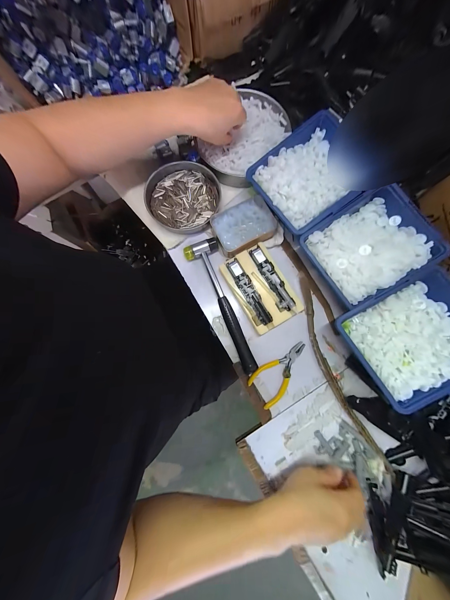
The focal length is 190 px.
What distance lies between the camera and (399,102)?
314mm

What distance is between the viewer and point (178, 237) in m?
0.357

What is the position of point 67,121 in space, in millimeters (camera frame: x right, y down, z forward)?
(-201, -228, 248)

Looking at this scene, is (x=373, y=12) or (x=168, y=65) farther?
(x=168, y=65)

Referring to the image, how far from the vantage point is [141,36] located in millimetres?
372

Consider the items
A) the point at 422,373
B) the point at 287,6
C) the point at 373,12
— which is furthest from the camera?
the point at 287,6

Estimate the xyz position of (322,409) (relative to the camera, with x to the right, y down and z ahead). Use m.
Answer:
(0.158, 0.178, 0.316)

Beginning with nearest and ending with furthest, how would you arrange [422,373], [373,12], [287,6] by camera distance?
1. [422,373]
2. [373,12]
3. [287,6]

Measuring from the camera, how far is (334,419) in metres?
0.313

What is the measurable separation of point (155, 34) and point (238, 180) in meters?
0.335

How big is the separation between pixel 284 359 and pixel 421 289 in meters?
0.229

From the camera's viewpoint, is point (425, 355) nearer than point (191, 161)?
Yes

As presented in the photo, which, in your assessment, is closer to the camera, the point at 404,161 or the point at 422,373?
the point at 422,373

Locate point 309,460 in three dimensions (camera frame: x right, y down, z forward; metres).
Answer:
(0.130, 0.248, 0.299)

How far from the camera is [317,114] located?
31.0cm

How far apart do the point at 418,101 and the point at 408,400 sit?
45.2 cm

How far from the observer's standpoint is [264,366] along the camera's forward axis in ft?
1.048

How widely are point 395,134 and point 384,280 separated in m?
0.267

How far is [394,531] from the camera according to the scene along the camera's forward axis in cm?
26.8

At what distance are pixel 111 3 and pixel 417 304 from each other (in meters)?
0.750

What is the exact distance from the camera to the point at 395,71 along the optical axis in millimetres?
303

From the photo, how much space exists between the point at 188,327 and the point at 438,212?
19.57 inches

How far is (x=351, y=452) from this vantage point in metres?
0.303
